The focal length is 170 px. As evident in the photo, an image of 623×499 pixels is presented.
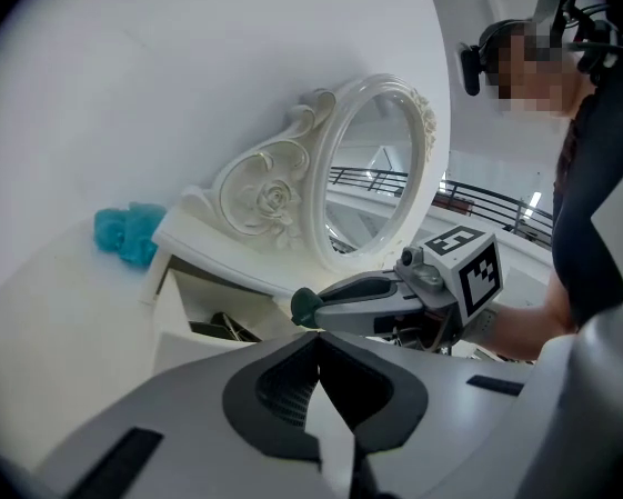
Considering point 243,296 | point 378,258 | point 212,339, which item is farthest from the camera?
point 378,258

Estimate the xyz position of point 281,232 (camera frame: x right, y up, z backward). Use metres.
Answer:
(-0.059, 0.033, -0.326)

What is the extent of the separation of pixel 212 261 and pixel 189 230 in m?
0.06

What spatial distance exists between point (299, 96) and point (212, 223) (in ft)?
0.97

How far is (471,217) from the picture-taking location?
88.29 inches

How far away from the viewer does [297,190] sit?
0.31m

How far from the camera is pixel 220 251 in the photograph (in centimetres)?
17.6

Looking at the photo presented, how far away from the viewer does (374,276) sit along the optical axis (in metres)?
0.19

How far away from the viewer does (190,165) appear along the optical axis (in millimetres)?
215

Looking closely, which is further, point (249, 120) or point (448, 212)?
point (448, 212)

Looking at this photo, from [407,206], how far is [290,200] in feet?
1.79

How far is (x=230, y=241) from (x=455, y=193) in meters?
4.01

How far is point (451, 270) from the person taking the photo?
0.11 meters

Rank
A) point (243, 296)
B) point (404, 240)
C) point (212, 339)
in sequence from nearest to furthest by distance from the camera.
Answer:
point (212, 339), point (243, 296), point (404, 240)

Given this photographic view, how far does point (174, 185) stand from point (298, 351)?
288 millimetres

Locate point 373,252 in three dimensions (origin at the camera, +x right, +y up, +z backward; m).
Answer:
(0.225, -0.012, -0.585)

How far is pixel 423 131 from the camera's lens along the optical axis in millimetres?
486

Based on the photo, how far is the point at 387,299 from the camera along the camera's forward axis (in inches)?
5.87

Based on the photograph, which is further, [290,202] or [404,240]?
[404,240]

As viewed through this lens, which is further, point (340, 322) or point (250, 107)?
point (250, 107)

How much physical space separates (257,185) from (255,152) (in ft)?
0.17

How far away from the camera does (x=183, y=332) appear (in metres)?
0.07

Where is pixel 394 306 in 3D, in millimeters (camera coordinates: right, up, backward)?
(75, -51, -137)
